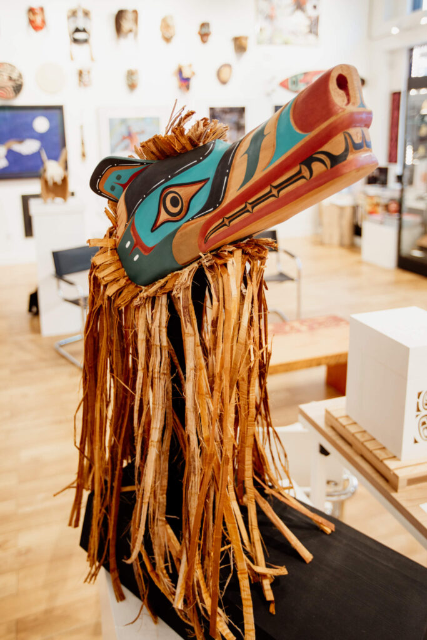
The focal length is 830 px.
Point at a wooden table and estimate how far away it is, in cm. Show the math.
Position in the image: (311, 347)
Opposite edges: (269, 339), (347, 352)
Apparent size = √((347 - 269)² + (352 - 339)²) = 79 px
True size ≈ 39.6 cm
Distance = focal length · true size / apparent size = 830 · 39.6 / 79 = 416.1 cm
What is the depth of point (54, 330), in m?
5.255
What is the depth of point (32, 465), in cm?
371.8
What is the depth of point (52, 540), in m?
3.290
